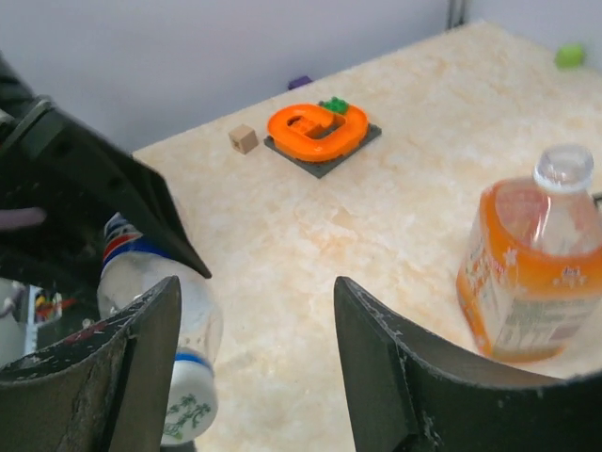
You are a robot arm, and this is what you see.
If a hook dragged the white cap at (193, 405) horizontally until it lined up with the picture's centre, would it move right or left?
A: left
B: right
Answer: B
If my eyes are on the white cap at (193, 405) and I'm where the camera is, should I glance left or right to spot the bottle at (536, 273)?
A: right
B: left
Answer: A
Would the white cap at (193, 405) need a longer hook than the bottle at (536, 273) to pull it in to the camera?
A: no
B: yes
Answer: A
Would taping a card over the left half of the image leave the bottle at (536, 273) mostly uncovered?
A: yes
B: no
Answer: A
